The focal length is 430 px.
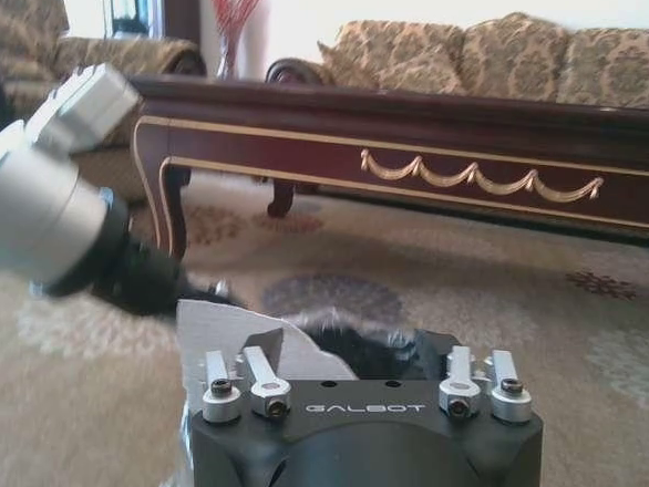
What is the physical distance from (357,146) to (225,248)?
0.665 meters

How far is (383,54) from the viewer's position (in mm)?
2474

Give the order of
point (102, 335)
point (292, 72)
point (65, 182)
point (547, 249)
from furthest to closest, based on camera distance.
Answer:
point (292, 72) → point (547, 249) → point (102, 335) → point (65, 182)

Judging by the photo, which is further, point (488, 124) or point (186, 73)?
point (186, 73)

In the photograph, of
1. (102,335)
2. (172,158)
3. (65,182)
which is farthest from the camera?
(172,158)

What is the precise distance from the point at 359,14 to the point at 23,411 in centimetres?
281.3

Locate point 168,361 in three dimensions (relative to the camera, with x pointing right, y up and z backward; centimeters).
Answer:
(-28.8, -21.8, -80.5)

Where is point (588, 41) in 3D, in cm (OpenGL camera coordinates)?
(134.1, 102.8, -216.7)

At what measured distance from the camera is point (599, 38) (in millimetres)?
2148

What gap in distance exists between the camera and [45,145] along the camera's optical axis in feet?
0.744

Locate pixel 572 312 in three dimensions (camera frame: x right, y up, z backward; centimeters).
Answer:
(64.8, -18.1, -112.2)

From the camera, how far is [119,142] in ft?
4.986

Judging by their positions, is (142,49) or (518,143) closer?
(518,143)

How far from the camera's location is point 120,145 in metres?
1.550

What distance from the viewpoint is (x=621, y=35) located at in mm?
2116

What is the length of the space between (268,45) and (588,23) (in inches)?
77.83

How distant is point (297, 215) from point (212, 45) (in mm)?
1997

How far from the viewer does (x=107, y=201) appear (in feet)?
0.866

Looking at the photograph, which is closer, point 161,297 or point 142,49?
point 161,297

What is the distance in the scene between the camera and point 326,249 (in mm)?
1463

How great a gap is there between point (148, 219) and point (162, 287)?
1.467m

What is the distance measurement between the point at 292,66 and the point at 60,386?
5.813ft

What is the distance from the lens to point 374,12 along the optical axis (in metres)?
2.736
